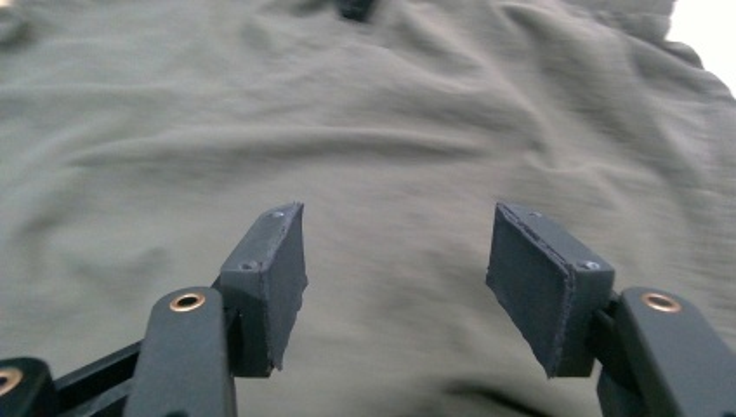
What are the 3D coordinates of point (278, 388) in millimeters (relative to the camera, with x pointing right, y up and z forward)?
(-33, -67, 140)

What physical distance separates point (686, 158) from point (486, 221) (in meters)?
0.104

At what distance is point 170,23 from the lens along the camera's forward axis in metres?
0.305

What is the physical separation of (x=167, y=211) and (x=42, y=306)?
66mm

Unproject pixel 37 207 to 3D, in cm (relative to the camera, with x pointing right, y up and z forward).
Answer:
(-18.1, 0.0, 20.5)

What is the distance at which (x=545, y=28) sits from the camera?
0.831 ft

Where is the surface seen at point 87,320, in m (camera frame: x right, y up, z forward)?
(-0.123, -0.050, 0.165)

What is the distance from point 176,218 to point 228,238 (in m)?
0.034

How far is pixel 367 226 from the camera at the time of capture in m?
0.176

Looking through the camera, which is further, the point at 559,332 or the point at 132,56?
the point at 132,56

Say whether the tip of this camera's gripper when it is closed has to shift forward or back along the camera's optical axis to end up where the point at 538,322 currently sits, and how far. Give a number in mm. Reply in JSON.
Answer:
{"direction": "back", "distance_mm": 35}

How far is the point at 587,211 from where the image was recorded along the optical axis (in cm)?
16.9

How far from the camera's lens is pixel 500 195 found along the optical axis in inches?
7.05

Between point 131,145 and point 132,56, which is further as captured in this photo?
point 132,56

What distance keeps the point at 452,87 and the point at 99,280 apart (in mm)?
213

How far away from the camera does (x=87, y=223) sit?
0.195 m

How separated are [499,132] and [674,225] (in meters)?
0.088

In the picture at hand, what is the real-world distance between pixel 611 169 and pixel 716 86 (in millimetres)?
91

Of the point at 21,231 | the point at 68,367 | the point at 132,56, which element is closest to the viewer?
the point at 68,367

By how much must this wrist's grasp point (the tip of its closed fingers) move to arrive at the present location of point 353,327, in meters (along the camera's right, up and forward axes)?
(-0.014, -0.041, 0.038)

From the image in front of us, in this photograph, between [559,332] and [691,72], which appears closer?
[559,332]

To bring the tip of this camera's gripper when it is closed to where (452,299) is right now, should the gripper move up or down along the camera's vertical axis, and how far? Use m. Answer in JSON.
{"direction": "down", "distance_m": 0.030}

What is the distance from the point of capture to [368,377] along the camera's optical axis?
0.139 metres

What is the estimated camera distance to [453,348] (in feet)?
0.464

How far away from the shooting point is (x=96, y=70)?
10.90 inches

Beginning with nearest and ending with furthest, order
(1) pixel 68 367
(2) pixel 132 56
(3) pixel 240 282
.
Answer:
(3) pixel 240 282 < (1) pixel 68 367 < (2) pixel 132 56

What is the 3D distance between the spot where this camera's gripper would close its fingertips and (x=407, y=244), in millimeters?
58
